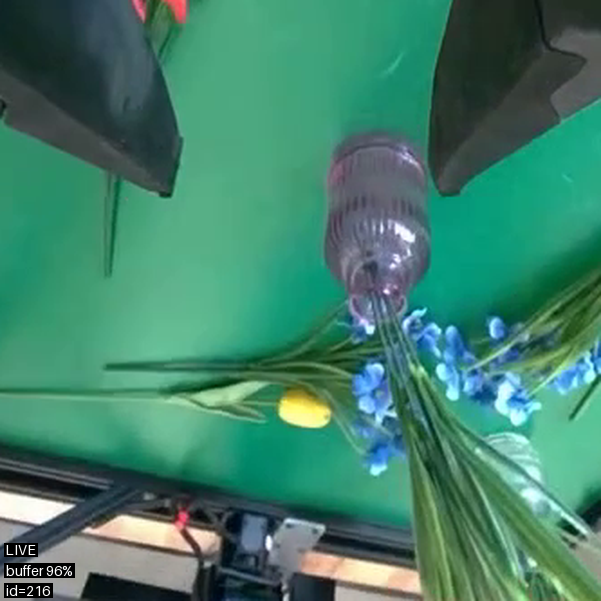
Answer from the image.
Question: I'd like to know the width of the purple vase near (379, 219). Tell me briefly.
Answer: roughly 56 millimeters

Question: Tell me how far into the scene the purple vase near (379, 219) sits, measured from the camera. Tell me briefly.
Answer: I'd estimate 312 millimeters.

